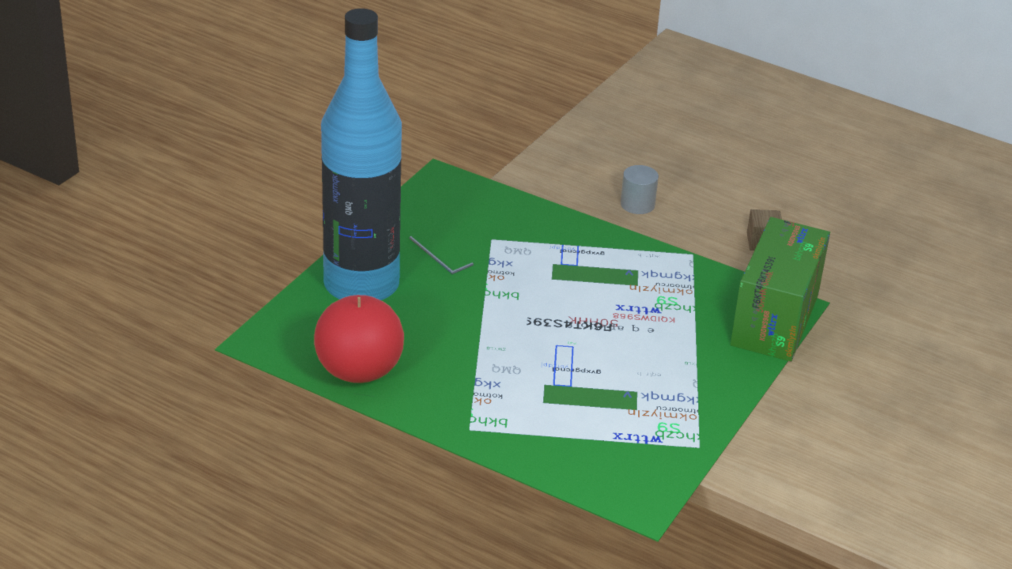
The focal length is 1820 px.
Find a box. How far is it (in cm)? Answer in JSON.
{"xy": [779, 288], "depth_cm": 171.5}
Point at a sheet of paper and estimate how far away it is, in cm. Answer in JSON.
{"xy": [588, 344], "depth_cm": 176.2}
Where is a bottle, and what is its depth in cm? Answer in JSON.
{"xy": [361, 172], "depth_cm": 170.2}
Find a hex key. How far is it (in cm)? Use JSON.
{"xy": [439, 261], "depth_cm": 185.4}
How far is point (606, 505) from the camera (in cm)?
158.7
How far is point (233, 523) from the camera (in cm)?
245.7
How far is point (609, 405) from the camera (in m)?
1.692
